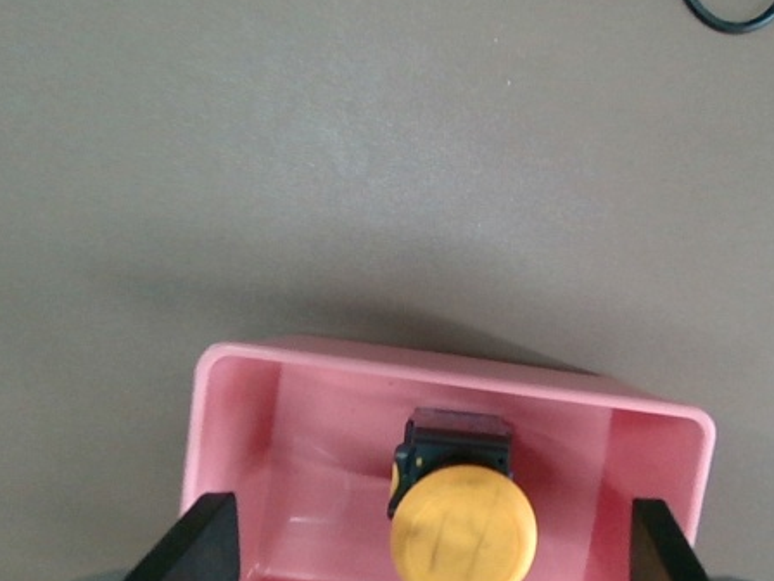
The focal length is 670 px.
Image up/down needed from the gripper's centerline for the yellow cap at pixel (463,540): down
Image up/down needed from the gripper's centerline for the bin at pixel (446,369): up
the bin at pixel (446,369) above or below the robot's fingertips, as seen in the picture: above
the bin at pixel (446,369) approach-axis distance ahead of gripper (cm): 4.3
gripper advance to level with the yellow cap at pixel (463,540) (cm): 0.8
